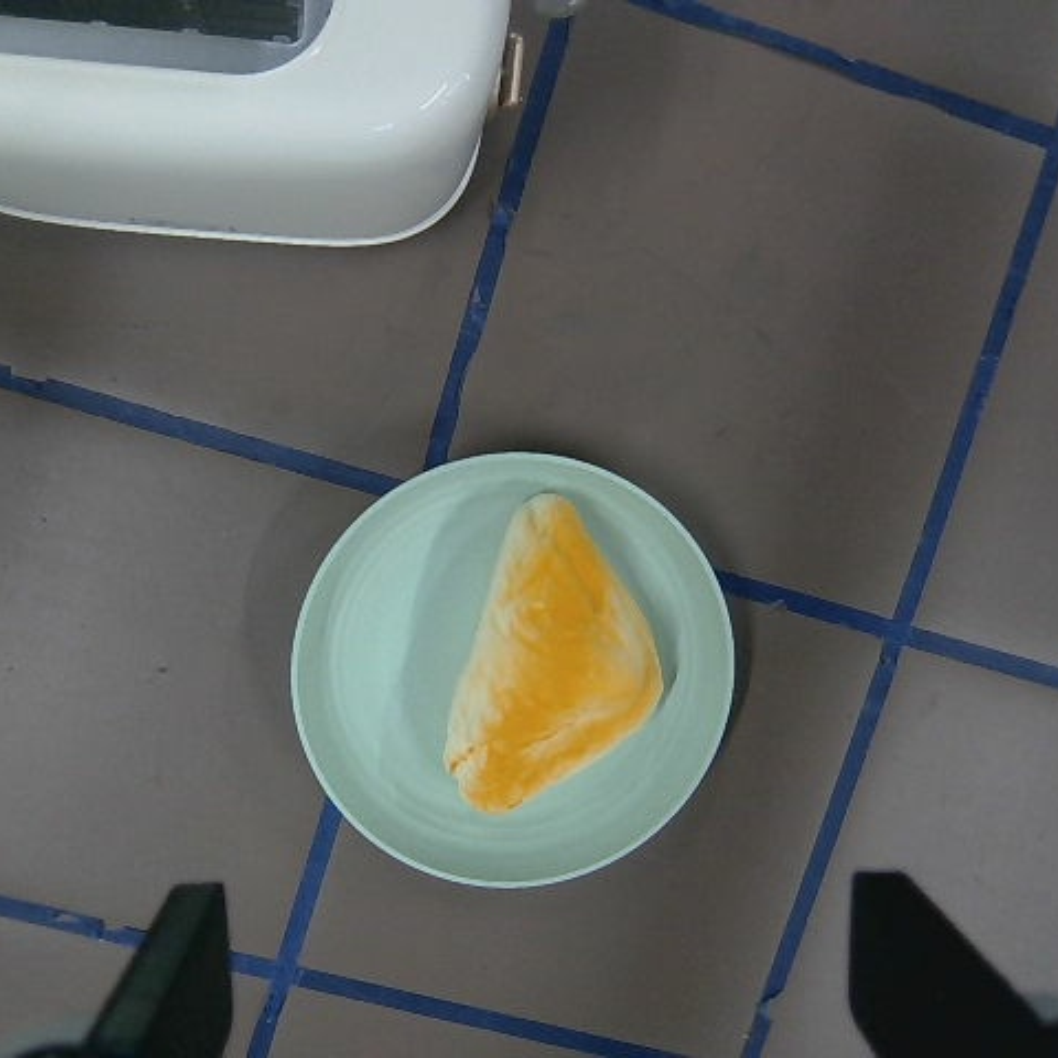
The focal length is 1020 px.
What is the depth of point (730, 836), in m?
0.497
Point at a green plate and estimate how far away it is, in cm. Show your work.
Position in the image: (391, 611)
Endpoints: (292, 668), (732, 668)
Apparent size = 732 - 292 = 440 px
Physical size ≈ 20.2 cm
Depth = focal length * physical size / apparent size = 1020 * 20.2 / 440 = 46.8 cm
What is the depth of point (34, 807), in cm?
47.1
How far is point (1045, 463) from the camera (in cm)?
48.8
